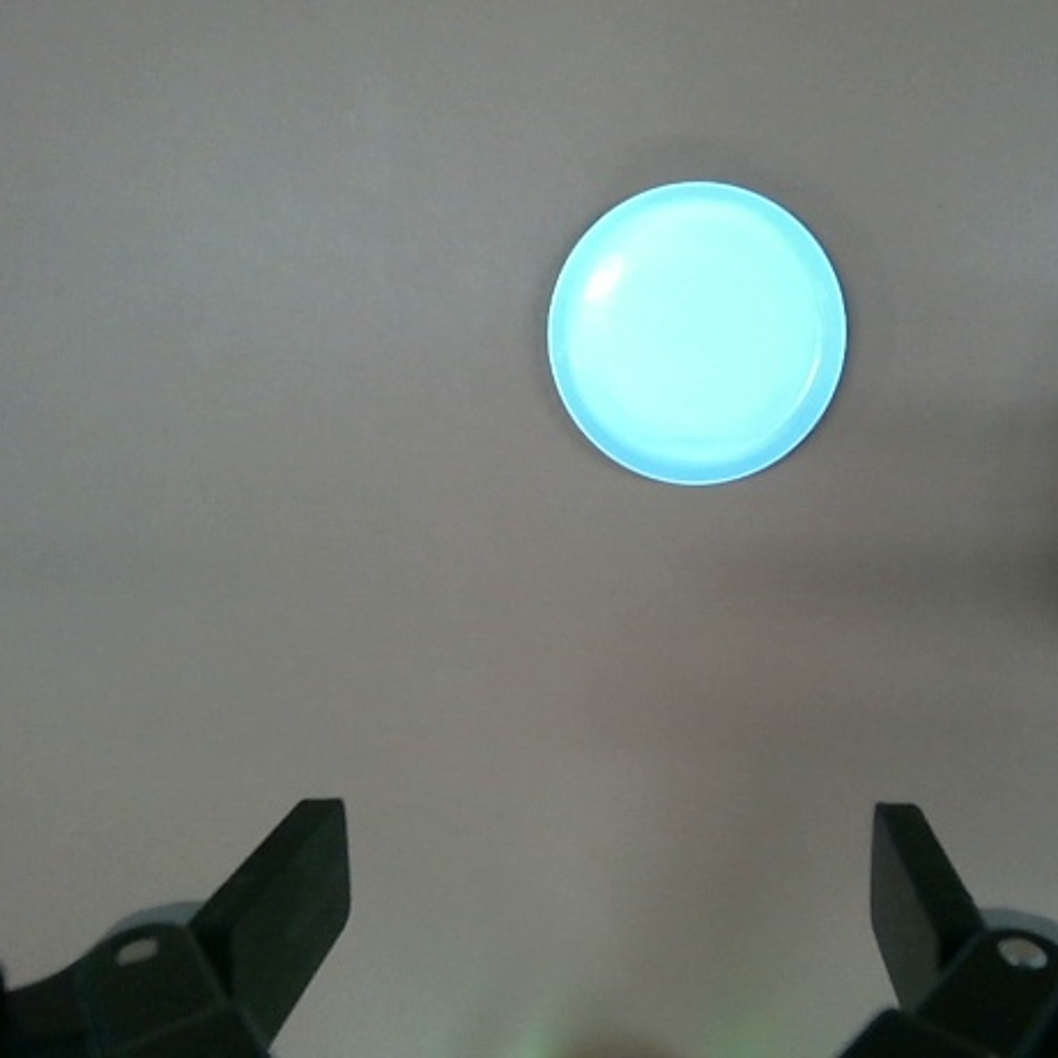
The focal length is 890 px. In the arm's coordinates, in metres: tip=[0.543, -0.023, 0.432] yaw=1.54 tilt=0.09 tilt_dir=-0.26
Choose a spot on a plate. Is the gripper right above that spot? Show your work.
Plate: pixel (695, 304)
Spot straight below the gripper: (664, 492)
Gap right in the picture ≈ 0.021 m
Gap up in the picture ≈ 0.121 m
Picture right, in the arm's axes = (cos(yaw), sin(yaw)) = (cos(1.54), sin(1.54)) = (0.031, 1.000)
Picture up, in the arm's axes = (-sin(yaw), cos(yaw)) = (-1.000, 0.031)
Move = gap right × picture right + gap up × picture up = 0.021 × (0.031, 1.000) + 0.121 × (-1.000, 0.031) = (-0.120, 0.025) m
Target = tip + move = (0.543, -0.023) + (-0.120, 0.025) = (0.423, 0.002) m
Distance to move = √((-0.120)² + 0.025²) = 0.123 m
Lined up (within 0.02 m)? 0.123 ≥ 0.02, so no
